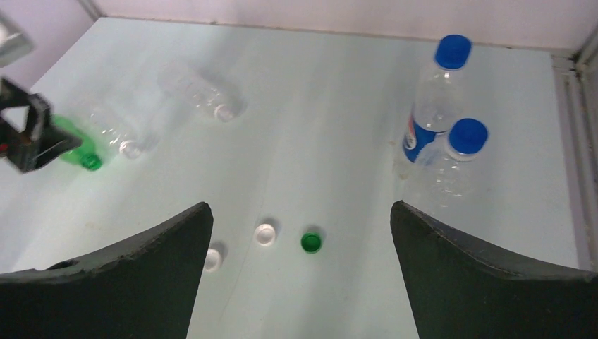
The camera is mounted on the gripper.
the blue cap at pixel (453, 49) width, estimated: 28 millimeters
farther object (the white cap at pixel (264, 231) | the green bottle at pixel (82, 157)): The green bottle
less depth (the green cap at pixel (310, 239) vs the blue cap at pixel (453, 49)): The blue cap
